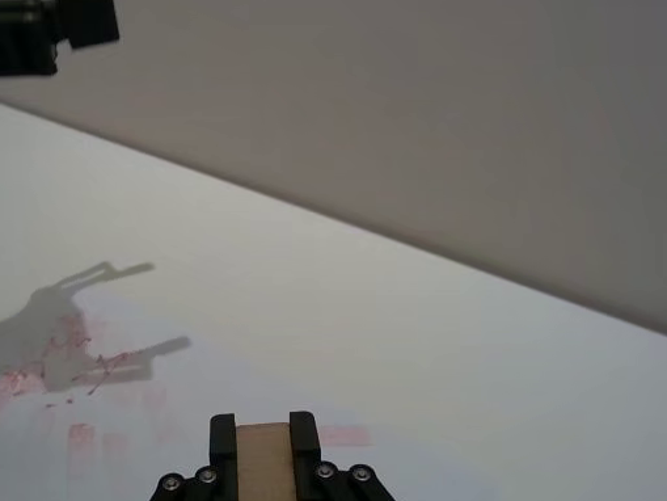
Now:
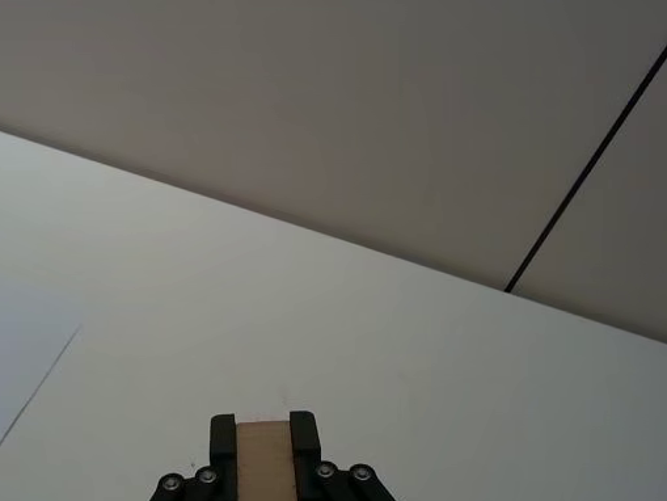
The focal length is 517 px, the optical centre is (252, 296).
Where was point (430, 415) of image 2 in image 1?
out of view
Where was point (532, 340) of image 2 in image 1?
out of view
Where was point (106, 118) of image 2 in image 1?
[439, 215]
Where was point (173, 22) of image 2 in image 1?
[553, 115]
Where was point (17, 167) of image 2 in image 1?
[343, 266]
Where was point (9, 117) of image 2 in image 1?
[328, 207]
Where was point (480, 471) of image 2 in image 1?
out of view
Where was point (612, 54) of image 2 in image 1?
out of view
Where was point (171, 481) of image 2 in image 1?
on the gripper
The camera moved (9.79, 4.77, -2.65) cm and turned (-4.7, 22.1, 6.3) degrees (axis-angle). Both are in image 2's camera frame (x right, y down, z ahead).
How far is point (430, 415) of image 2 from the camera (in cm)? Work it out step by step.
Same point in image 1: out of view, so can't triangulate
Depth ~ 30.7 cm
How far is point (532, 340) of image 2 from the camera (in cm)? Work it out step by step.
Same point in image 1: out of view, so can't triangulate
Depth ~ 37.5 cm
